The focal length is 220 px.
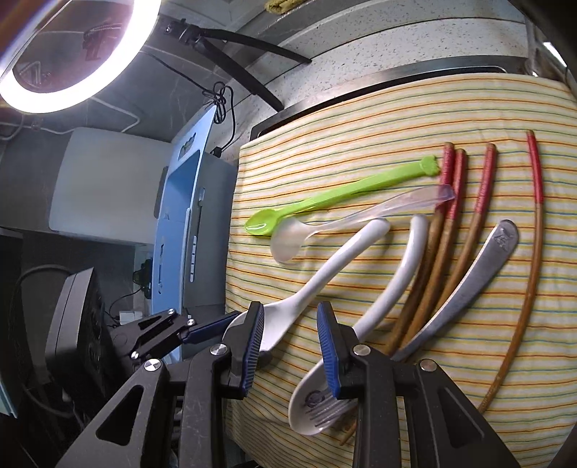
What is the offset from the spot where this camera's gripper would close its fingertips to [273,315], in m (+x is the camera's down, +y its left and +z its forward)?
(0.018, 0.015, 0.051)

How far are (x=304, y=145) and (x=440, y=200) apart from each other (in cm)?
12.8

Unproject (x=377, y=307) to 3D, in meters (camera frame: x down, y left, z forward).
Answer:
(0.033, -0.050, 0.119)

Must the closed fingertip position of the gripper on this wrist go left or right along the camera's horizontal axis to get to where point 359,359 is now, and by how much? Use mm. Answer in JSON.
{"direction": "right", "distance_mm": 24}

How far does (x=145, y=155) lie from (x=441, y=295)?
64.4 cm

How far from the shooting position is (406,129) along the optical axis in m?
0.12

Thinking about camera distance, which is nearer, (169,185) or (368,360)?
(368,360)

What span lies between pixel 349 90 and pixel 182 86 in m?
0.33

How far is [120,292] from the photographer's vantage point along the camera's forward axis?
63.5 cm

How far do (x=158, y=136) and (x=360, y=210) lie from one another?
58.4 cm

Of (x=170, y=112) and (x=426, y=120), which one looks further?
(x=170, y=112)

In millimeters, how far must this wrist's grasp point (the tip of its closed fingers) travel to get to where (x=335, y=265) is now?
41

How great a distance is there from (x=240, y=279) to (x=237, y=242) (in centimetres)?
4.0

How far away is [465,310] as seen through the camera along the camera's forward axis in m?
0.09

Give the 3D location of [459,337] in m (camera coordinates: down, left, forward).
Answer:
(0.049, -0.096, 0.092)

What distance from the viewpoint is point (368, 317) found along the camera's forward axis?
12.2 centimetres

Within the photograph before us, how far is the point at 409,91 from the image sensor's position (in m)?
0.12

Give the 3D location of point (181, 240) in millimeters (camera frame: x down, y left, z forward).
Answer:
(-18, 193, 365)

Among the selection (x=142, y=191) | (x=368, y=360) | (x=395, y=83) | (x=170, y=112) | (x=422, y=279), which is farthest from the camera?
(x=142, y=191)

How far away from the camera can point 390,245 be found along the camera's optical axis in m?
0.13

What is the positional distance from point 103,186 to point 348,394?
24.28 inches

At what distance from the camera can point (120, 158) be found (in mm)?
411

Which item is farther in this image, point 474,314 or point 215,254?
point 215,254

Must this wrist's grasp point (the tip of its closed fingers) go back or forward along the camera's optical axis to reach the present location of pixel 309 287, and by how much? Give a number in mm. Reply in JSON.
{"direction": "forward", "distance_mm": 26}

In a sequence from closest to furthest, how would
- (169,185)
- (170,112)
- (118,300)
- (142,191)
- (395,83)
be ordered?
(395,83) < (169,185) < (170,112) < (142,191) < (118,300)

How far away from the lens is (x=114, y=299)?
61.7cm

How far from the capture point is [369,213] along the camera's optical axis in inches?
5.51
